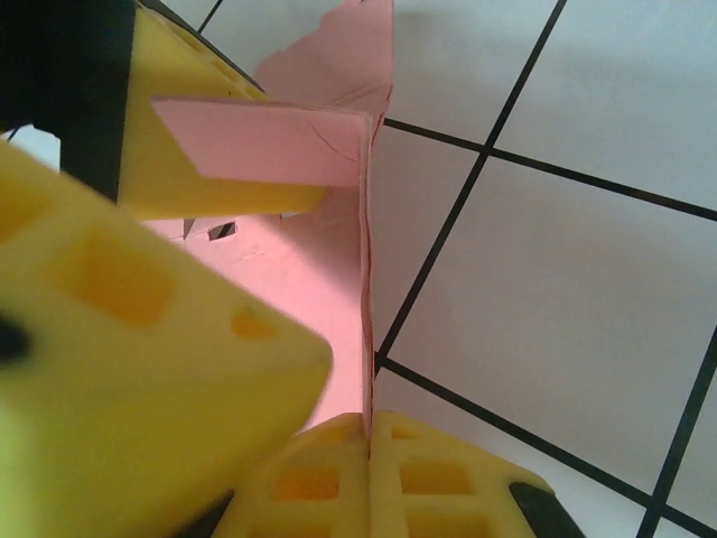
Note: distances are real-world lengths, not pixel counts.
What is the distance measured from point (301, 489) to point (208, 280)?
4.2 cm

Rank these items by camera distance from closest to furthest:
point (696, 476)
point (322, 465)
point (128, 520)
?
point (128, 520), point (322, 465), point (696, 476)

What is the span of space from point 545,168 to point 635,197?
35 millimetres

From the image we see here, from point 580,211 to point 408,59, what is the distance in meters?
0.113

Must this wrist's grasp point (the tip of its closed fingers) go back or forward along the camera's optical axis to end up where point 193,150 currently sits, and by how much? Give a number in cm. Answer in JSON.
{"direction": "forward", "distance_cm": 2.0}

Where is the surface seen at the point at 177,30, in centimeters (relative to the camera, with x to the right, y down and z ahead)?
(-4.9, -6.5, 11.8)

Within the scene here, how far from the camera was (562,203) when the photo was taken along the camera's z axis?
6.83 inches

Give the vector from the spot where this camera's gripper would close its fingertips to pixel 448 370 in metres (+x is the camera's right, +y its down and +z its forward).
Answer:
(0.032, 0.002, 0.073)

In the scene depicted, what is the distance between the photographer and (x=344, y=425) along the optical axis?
83 mm

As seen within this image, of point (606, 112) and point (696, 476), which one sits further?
point (606, 112)

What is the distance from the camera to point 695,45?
179mm

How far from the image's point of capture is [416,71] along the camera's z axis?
21.6 cm

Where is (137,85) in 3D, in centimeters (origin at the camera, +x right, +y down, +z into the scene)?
(-5.2, -4.5, 10.4)

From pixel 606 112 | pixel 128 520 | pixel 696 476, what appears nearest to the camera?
pixel 128 520

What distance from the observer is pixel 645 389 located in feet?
0.477

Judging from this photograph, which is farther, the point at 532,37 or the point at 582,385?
the point at 532,37

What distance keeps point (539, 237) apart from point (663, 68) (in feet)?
0.290

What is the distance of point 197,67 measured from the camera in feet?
0.364

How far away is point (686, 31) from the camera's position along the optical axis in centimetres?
18.2

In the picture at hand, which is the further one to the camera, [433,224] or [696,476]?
[433,224]

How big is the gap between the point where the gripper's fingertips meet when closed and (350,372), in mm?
70

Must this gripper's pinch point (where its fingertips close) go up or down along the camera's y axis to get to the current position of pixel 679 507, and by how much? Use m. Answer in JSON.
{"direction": "down", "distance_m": 0.037}

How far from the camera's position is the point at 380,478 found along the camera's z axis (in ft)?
0.211

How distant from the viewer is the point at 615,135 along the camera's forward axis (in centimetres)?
17.6

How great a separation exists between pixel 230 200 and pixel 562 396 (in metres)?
0.127

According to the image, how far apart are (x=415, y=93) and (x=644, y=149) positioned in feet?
0.332

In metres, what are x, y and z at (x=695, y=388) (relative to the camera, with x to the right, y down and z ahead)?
(0.109, 0.037, 0.142)
